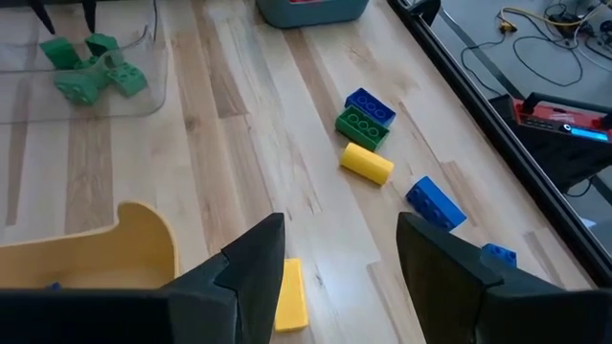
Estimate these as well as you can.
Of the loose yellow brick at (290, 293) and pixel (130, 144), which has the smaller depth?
loose yellow brick at (290, 293)
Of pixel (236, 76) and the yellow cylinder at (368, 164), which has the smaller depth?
yellow cylinder at (368, 164)
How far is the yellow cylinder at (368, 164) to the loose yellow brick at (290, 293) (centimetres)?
17.3
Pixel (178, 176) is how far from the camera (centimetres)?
36.3
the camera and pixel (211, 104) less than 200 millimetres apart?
nope
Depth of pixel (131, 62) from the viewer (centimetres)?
36.2
